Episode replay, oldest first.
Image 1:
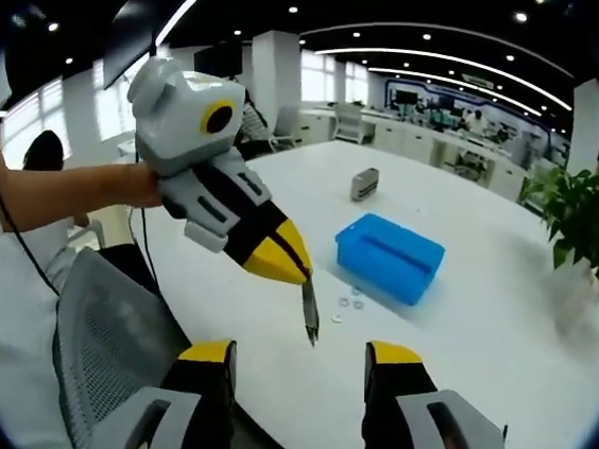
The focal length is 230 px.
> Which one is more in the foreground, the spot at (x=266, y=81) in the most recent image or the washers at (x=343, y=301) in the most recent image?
washers at (x=343, y=301) in the most recent image
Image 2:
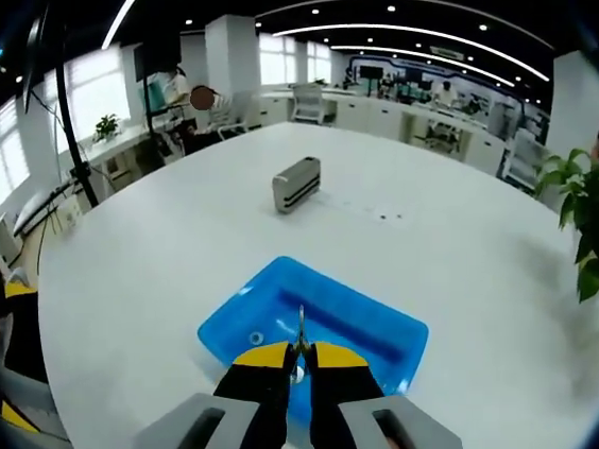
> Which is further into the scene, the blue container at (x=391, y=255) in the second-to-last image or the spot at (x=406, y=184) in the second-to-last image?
spot at (x=406, y=184) in the second-to-last image
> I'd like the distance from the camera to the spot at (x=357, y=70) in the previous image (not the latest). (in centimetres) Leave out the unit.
530.5
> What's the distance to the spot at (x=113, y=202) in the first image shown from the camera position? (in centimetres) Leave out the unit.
17.3
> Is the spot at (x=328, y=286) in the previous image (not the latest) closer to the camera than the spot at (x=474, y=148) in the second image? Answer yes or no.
Yes
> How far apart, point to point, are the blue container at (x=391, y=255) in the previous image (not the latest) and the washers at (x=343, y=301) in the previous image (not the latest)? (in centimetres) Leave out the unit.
14.7
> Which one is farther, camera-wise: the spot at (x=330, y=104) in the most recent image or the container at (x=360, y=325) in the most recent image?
spot at (x=330, y=104) in the most recent image
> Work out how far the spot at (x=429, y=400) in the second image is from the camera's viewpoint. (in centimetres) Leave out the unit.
13.9
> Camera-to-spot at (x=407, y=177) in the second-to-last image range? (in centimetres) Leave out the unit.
76.5
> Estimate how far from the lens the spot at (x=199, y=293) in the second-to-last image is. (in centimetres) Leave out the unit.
32.0
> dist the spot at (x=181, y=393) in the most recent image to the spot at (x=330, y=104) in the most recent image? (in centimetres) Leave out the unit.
293.6
